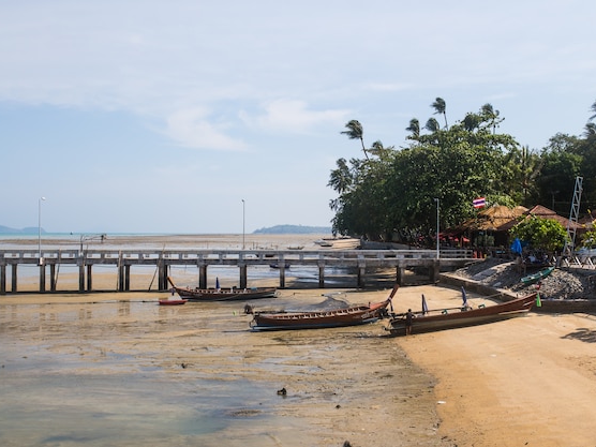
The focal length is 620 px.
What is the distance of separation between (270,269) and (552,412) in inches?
2138

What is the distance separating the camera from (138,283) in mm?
49511

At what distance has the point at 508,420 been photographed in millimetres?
13235

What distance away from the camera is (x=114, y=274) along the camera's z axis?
57713mm

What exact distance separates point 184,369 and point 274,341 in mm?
5432

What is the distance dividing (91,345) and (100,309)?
11.0m

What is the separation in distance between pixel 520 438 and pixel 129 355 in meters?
14.4

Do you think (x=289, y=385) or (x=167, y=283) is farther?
(x=167, y=283)

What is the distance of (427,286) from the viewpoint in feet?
130

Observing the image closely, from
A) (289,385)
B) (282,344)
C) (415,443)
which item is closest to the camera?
(415,443)

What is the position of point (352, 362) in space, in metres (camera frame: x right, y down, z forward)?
(1.75, 4.50, 19.88)

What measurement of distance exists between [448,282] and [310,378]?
23.2 m

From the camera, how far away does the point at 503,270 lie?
34615mm

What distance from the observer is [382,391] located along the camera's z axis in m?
16.2

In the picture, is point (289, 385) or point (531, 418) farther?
point (289, 385)

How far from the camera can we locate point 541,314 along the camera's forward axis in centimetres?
2519

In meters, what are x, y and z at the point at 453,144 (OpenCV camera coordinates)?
(12.94, -6.58, 50.91)

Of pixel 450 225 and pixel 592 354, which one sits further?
pixel 450 225

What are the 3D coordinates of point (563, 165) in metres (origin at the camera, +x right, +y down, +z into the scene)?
(26.11, -5.69, 60.21)

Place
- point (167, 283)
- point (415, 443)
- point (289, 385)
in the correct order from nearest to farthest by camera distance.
point (415, 443)
point (289, 385)
point (167, 283)

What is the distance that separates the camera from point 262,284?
4765 centimetres

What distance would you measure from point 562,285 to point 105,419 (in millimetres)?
21048

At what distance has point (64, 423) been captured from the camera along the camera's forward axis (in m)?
14.6
